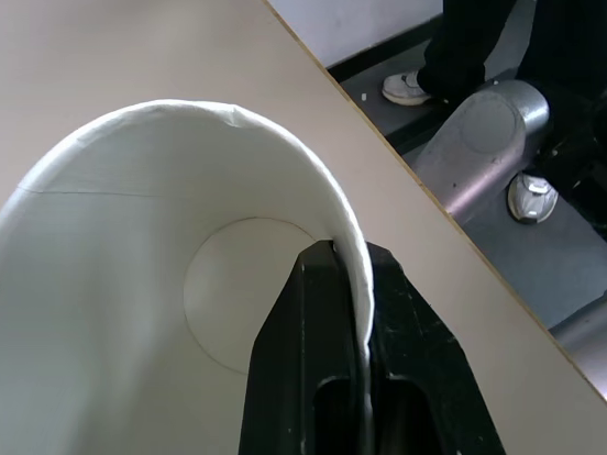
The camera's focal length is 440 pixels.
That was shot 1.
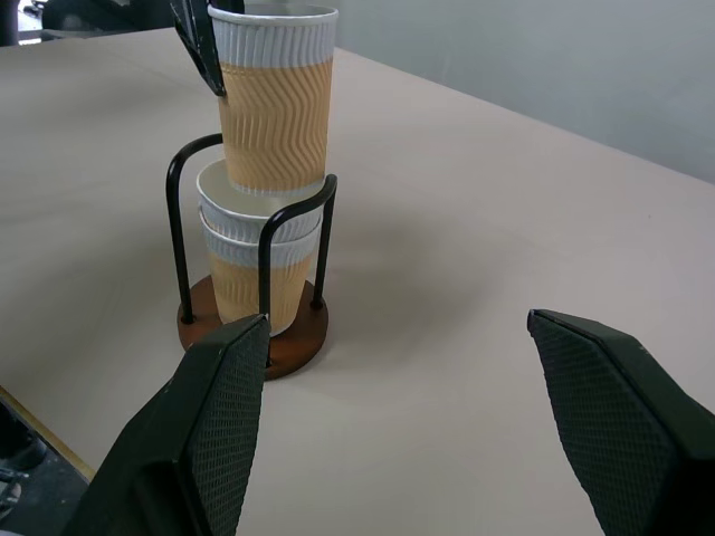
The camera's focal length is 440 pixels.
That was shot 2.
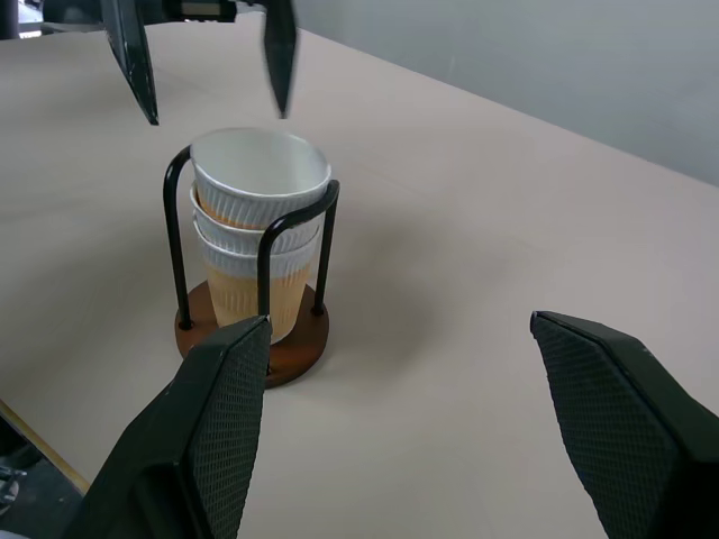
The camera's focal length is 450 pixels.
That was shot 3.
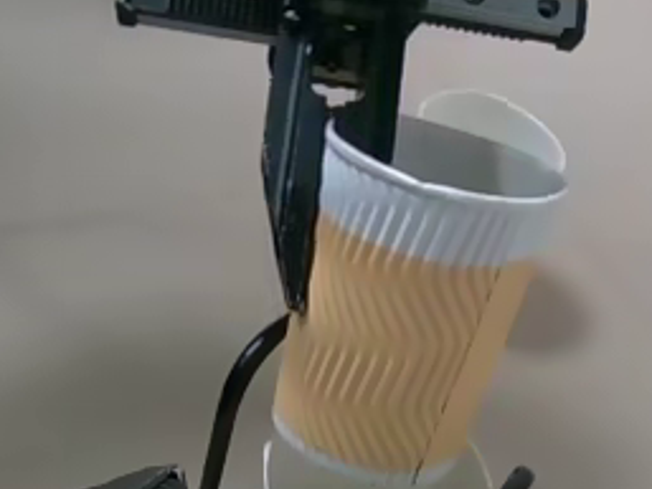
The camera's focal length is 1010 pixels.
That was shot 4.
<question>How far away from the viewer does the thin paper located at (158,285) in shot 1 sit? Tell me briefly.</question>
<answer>About 12cm.</answer>
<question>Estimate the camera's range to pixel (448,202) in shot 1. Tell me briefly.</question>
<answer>About 39cm from the camera.</answer>
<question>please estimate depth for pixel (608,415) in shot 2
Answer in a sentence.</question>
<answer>Pixel (608,415) in shot 2 sits about 7cm away.</answer>
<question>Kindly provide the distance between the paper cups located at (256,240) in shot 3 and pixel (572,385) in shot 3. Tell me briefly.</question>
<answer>Close to 17cm.</answer>
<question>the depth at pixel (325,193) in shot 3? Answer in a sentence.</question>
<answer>Pixel (325,193) in shot 3 sits about 23cm away.</answer>
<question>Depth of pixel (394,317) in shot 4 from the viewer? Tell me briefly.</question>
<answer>25cm or so.</answer>
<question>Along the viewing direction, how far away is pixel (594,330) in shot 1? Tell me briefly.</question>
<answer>Roughly 31cm from the viewpoint.</answer>
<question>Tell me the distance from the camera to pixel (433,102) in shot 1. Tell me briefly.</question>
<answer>115cm.</answer>
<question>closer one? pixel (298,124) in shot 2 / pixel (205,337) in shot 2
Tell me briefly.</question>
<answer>Pixel (205,337) in shot 2, it seems.</answer>
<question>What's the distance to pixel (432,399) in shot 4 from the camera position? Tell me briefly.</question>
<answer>Depth: 27cm.</answer>
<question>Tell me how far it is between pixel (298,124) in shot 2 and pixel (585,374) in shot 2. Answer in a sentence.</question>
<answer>The distance is about 18cm.</answer>
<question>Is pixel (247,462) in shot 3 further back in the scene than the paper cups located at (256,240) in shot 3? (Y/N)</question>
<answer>N</answer>
